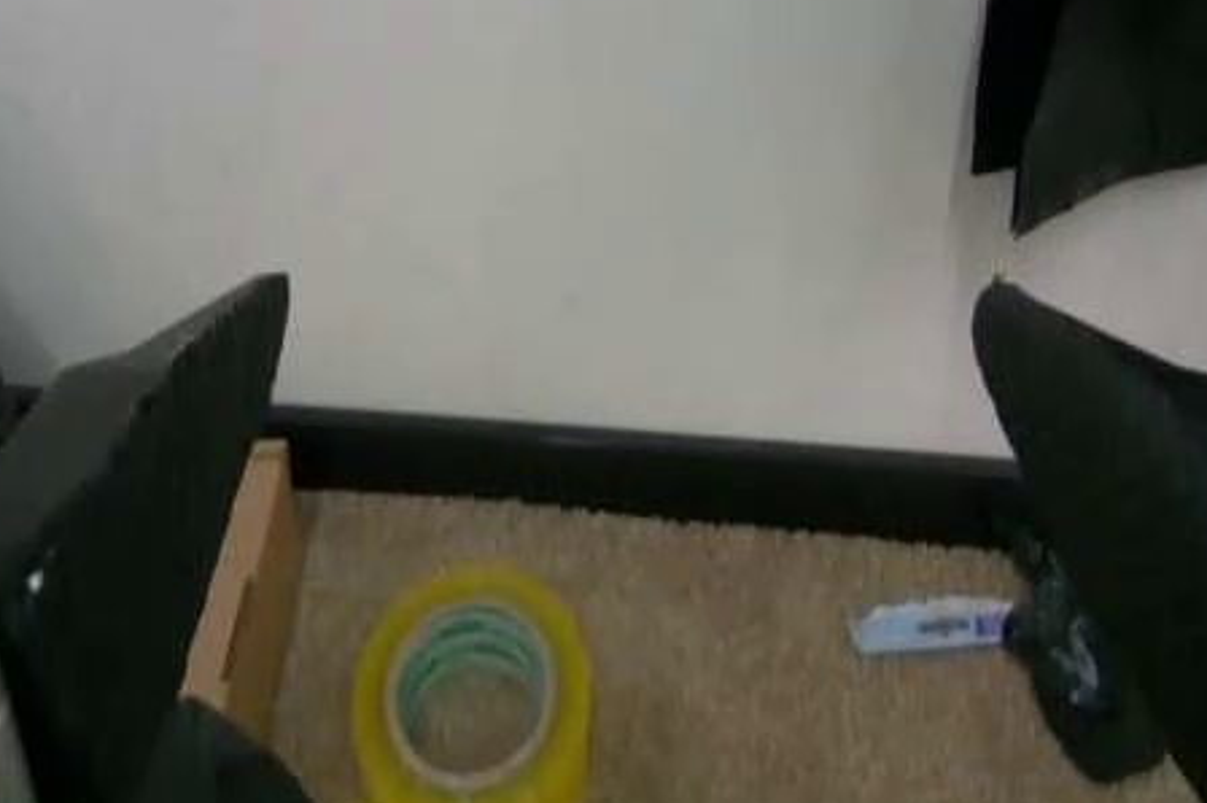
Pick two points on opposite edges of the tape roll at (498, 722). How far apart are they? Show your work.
Actual size ≈ 12.2 cm
Opposite edges: (355, 713), (588, 729)
Size in pixels = sqrt((588 - 355)^2 + (729 - 713)^2) = 234 px
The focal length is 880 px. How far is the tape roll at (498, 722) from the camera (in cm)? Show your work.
Distance = focal length * actual size / size in pixels = 880 * 12.2 / 234 = 45.9 cm
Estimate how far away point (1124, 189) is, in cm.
44.0
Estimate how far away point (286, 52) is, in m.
0.452
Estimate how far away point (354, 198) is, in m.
0.489
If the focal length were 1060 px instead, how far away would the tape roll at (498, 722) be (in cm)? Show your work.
Distance = focal length * actual size / size in pixels = 1060 * 12.2 / 234 = 55.3 cm
